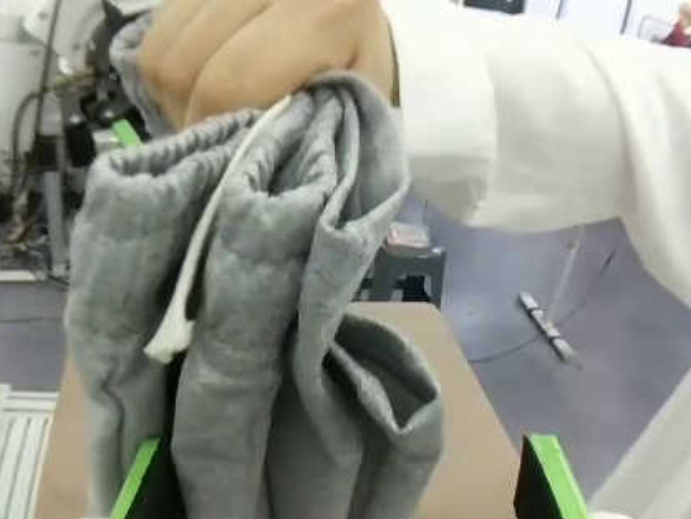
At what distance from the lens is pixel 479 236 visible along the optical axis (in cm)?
335.4

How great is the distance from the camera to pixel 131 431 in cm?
12.1

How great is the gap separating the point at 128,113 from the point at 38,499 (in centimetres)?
48.9

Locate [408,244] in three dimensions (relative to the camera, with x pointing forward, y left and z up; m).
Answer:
(2.199, -0.231, 0.055)

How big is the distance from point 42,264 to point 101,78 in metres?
2.366

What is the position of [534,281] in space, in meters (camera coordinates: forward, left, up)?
(2.992, -0.972, -0.107)

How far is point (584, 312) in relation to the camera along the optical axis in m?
2.777

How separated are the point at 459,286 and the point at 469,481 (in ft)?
7.221

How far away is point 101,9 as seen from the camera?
0.360 meters

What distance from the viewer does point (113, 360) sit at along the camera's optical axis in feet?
0.401

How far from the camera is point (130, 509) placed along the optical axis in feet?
0.332

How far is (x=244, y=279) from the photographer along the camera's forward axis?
113 millimetres

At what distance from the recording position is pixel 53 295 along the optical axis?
7.495 feet

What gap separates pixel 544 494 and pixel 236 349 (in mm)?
68

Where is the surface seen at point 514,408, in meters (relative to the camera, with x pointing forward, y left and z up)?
(2.108, -0.623, -0.548)

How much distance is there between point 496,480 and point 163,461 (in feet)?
2.159

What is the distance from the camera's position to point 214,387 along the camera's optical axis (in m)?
0.118

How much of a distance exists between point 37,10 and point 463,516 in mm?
649
